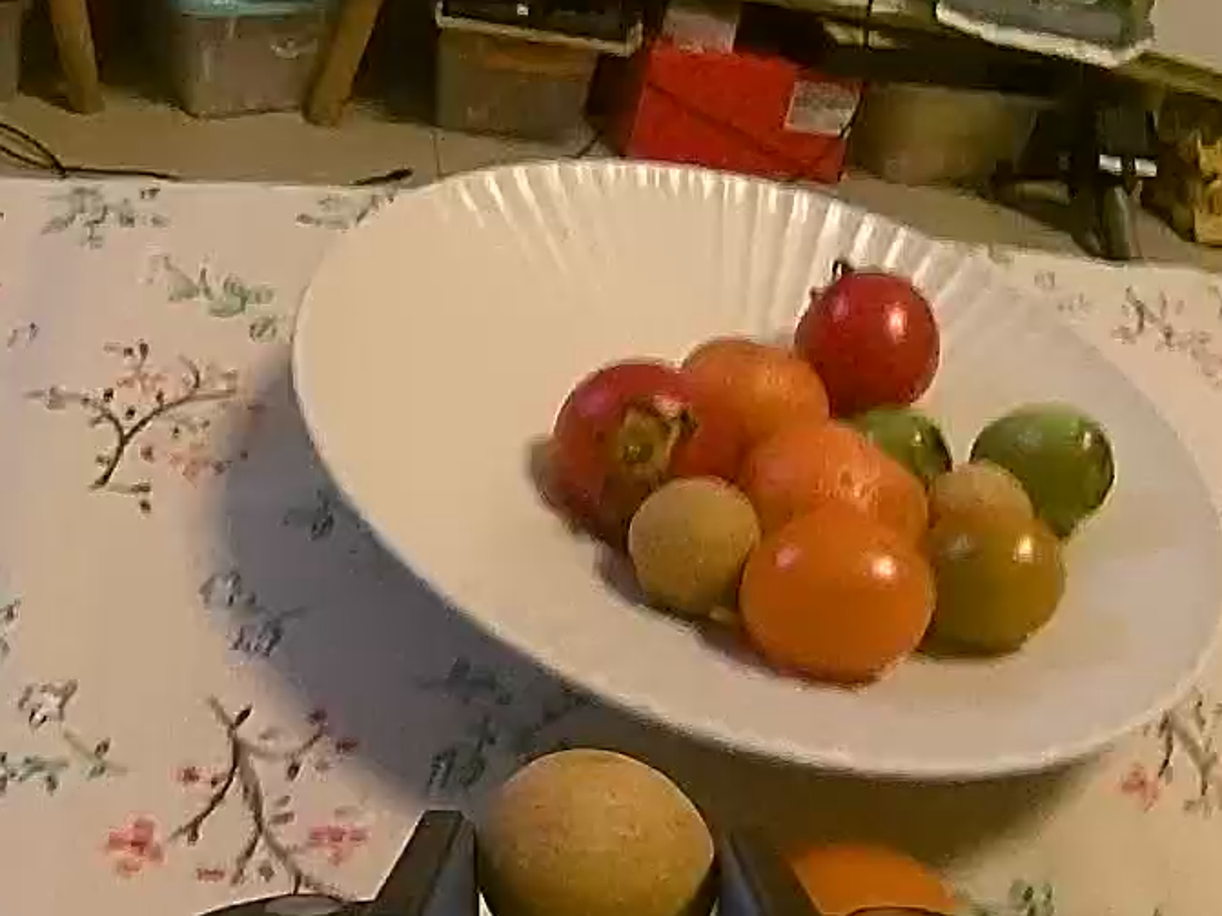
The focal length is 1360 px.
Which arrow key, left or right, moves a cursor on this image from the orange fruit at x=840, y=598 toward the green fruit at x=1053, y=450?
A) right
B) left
A
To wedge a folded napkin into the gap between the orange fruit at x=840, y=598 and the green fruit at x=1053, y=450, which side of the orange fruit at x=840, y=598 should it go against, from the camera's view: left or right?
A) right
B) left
A
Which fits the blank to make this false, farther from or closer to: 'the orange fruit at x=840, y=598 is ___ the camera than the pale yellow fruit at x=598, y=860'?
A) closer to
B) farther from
A
